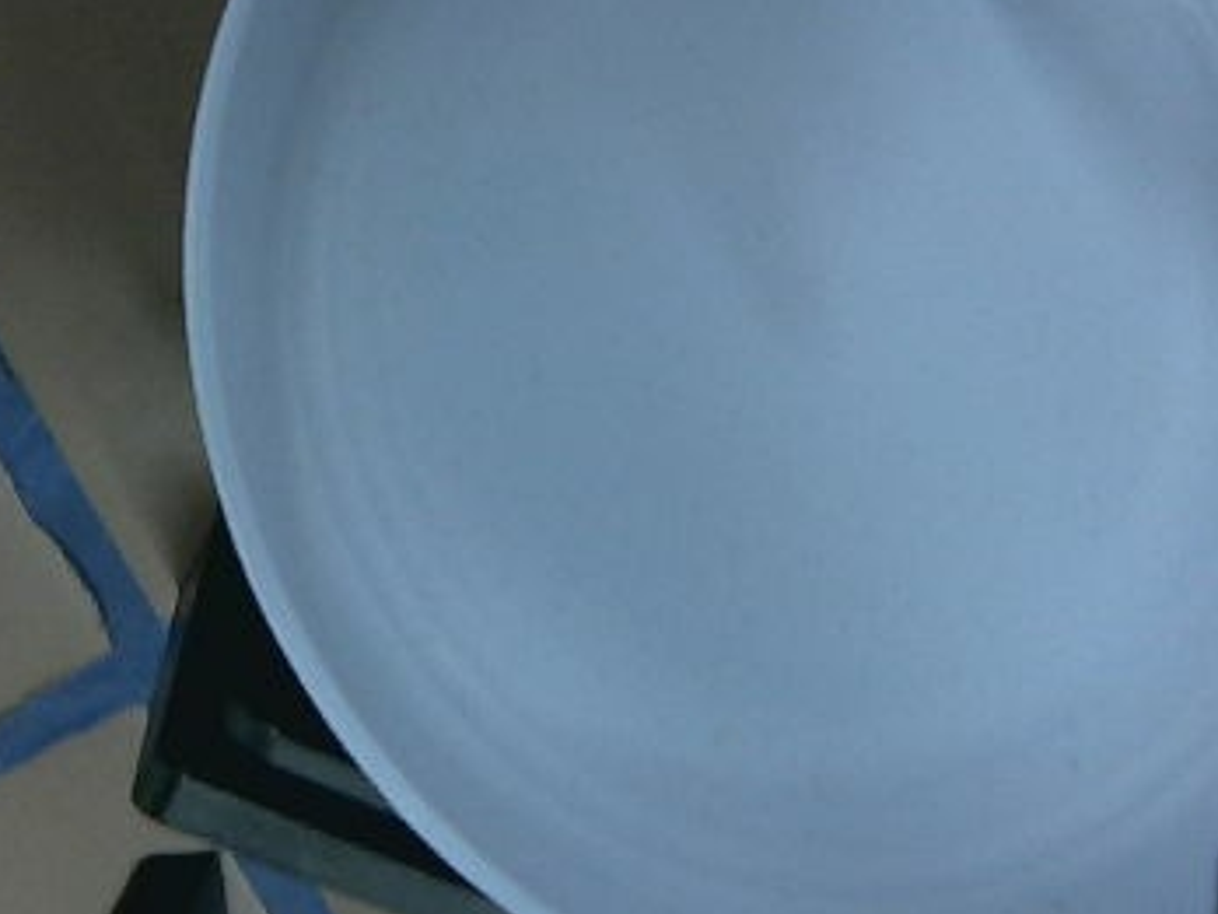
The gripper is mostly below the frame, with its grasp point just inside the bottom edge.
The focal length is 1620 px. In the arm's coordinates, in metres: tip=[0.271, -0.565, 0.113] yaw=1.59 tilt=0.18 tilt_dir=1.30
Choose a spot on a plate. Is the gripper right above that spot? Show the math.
Plate: at (848, 299)
Where the gripper would land: (560, 585)
Gap right in the picture: about 0.048 m
Gap up in the picture: about 0.042 m
Picture right, in the arm's axes = (cos(yaw), sin(yaw)) = (cos(1.59), sin(1.59)) = (-0.019, 1.000)
Picture up, in the arm's axes = (-sin(yaw), cos(yaw)) = (-1.000, -0.019)
Move = gap right * picture right + gap up * picture up = 0.048 * (-0.019, 1.000) + 0.042 * (-1.000, -0.019) = (-0.043, 0.047) m
New position = tip + move = (0.271, -0.565) + (-0.043, 0.047) = (0.228, -0.518) m
Distance to move = sqrt((-0.043)^2 + 0.047^2) = 0.064 m
Lined up (within 0.02 m)? 0.064 >= 0.02, so no
